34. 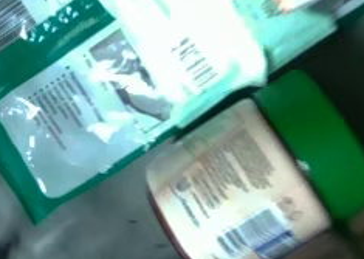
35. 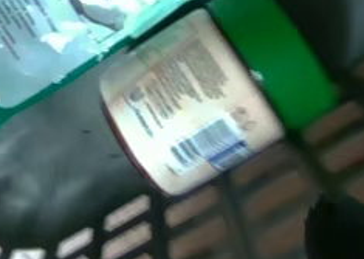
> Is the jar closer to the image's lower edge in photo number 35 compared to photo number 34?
no
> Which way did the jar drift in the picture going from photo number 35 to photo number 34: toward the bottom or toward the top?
toward the bottom
